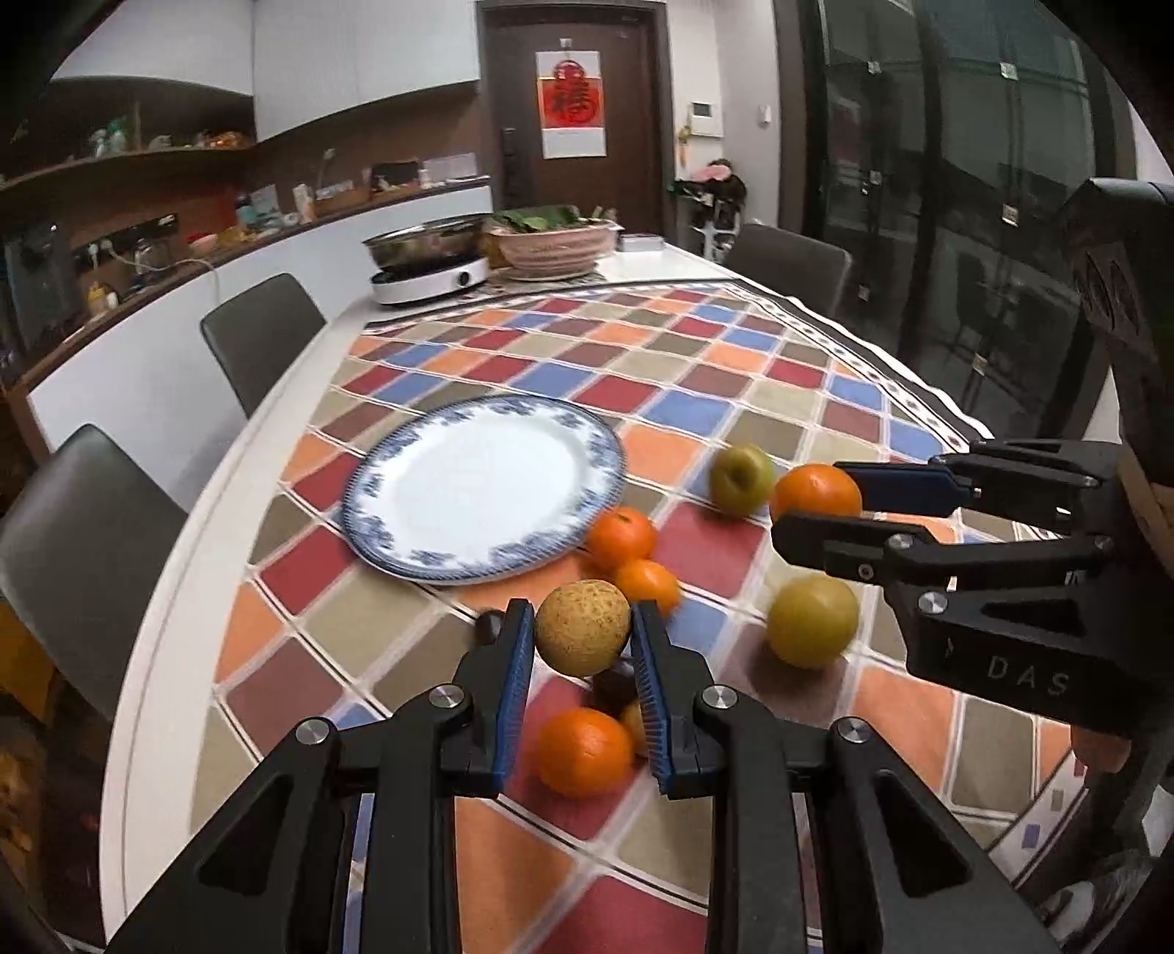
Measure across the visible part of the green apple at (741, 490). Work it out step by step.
Physical size ~ 4.7 cm
Endpoints: (741, 445), (741, 518)
Size in the image = 518 - 445 = 73 px
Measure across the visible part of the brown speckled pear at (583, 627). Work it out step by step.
Physical size ~ 2.6 cm
Endpoints: (583, 580), (583, 679)
Size in the image = 679 - 580 = 99 px
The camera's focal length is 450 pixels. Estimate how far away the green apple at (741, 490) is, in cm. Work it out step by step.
Distance = focal length * physical size / size in the image = 450 * 4.7 / 73 = 29.0 cm
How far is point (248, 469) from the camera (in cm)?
38.4
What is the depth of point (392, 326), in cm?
68.0
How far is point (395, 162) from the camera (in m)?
1.544
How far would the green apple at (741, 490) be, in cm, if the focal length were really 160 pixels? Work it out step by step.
Distance = focal length * physical size / size in the image = 160 * 4.7 / 73 = 10.3 cm
